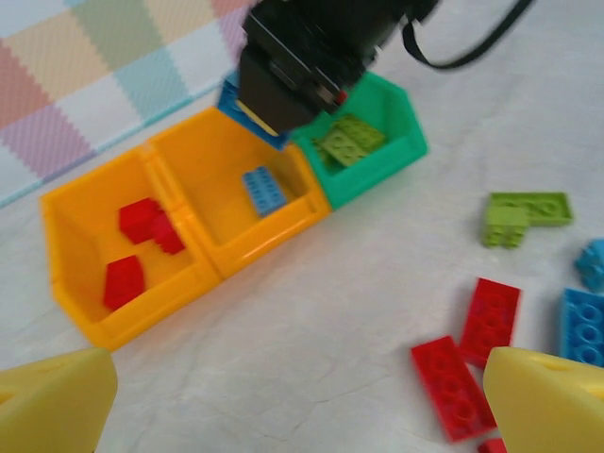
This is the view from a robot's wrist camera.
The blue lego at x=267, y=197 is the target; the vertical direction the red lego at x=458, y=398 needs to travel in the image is up.
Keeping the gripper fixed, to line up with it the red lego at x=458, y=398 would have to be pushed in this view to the left.
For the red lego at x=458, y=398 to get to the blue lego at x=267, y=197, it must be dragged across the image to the left.
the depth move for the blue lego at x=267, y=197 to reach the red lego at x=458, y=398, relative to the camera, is closer
